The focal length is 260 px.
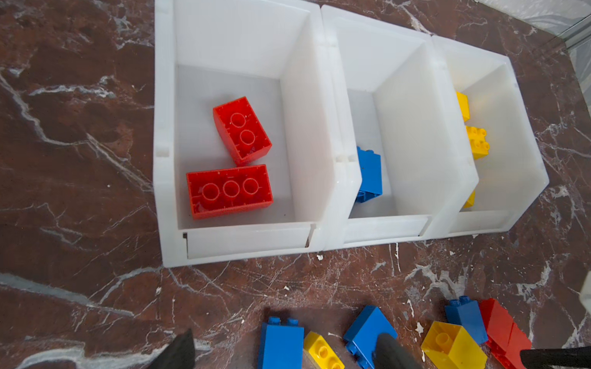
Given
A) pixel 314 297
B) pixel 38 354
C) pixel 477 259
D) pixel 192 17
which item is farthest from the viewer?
pixel 477 259

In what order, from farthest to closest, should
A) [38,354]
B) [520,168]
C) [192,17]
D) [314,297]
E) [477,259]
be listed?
[477,259]
[520,168]
[314,297]
[192,17]
[38,354]

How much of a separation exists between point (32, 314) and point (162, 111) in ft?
0.489

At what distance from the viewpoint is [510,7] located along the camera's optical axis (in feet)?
1.880

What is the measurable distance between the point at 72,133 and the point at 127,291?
0.394ft

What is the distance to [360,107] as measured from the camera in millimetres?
310

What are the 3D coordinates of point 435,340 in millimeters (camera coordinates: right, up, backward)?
(135, -143, -249)

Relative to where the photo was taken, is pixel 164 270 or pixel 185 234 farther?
pixel 164 270

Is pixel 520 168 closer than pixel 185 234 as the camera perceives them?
No

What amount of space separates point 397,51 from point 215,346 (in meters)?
0.295

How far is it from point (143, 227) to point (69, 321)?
0.232 feet

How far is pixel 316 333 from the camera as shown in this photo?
8.59 inches

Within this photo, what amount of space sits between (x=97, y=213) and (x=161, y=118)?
0.319ft

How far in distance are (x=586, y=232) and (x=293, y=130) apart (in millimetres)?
514

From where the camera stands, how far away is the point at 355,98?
1.016ft

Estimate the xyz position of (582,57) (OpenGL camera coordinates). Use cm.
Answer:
(62.1, 25.5, -60.9)

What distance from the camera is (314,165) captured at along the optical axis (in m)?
0.204

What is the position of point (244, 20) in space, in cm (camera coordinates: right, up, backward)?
(-4.0, 11.9, -20.7)

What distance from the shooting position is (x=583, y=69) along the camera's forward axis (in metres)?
0.598

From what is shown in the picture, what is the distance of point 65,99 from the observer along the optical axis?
0.642 feet

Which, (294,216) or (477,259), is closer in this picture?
(294,216)

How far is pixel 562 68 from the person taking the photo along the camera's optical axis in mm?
563

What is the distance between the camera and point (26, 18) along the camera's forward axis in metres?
0.202
